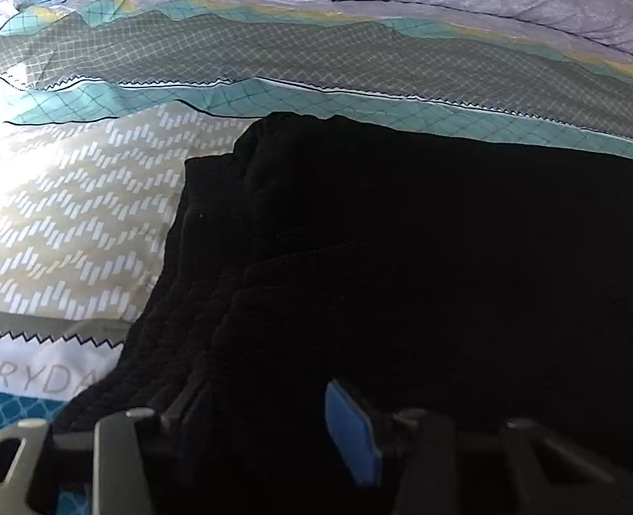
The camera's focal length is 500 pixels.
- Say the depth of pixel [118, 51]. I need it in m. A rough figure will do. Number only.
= 0.56
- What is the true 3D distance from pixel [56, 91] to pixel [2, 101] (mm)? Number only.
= 70
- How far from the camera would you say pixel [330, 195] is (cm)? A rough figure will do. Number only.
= 34
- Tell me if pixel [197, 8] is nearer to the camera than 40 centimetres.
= No.
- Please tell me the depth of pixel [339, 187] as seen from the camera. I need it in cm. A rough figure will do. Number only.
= 35
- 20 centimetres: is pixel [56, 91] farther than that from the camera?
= Yes.
